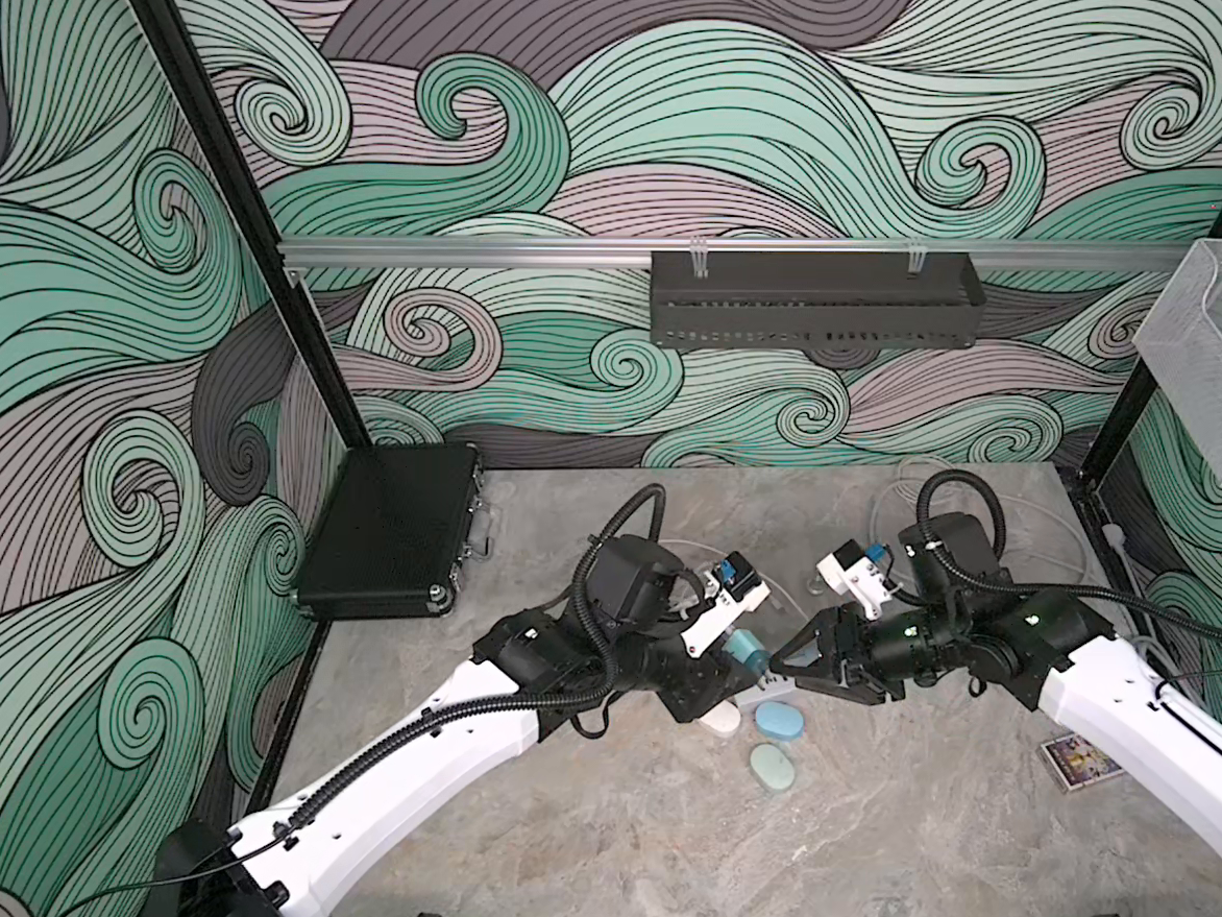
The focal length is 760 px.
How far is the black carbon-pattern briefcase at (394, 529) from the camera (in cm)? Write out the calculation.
Edge pixels: (314, 529), (474, 529)
Physical size ≈ 22.7 cm
Apparent size = 474 - 314 = 160 px
Distance from the camera = focal length × physical size / apparent size = 760 × 22.7 / 160 = 107.8 cm
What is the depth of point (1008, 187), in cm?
92.4
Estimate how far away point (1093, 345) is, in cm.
110.2
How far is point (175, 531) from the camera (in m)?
0.812
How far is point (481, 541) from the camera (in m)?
1.143
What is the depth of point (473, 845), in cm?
86.0
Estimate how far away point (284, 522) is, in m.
1.026
